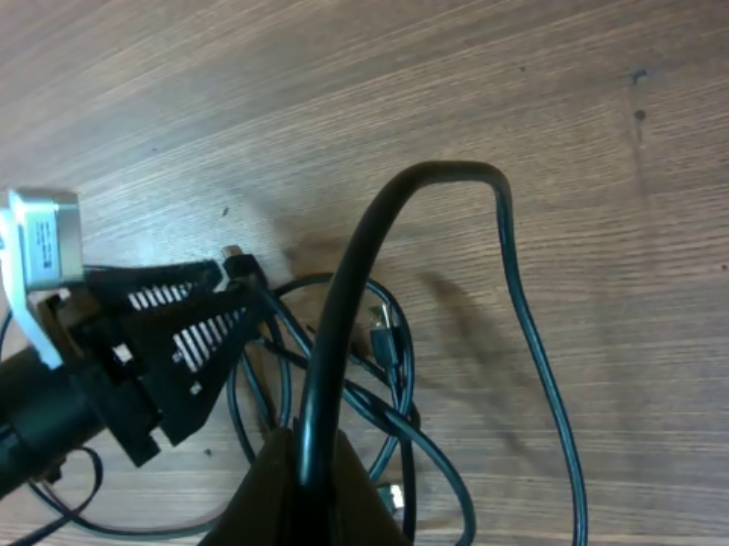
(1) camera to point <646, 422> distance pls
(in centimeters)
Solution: 25.6cm
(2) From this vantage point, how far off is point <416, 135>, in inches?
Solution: 11.5in
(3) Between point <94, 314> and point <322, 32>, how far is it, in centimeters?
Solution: 22.0cm
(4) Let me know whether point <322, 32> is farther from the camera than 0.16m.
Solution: yes
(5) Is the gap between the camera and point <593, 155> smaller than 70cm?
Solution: yes
